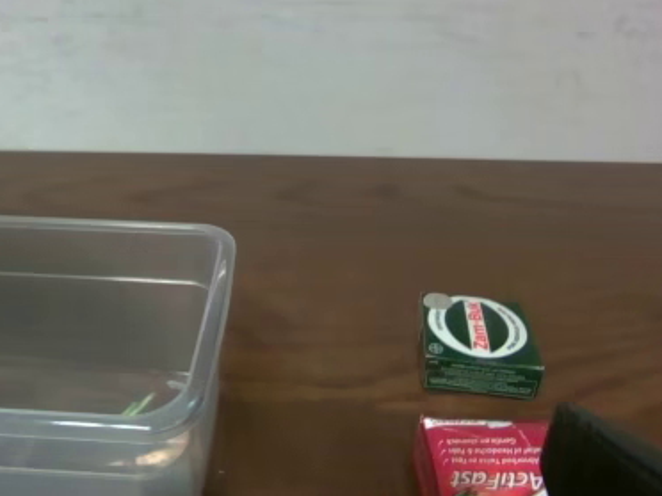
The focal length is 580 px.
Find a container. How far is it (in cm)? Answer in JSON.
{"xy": [50, 317], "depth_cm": 32.4}
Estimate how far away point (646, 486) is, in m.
0.07
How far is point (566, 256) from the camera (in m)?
0.44
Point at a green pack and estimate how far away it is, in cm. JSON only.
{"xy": [477, 342], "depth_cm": 32.2}
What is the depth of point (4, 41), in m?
0.56
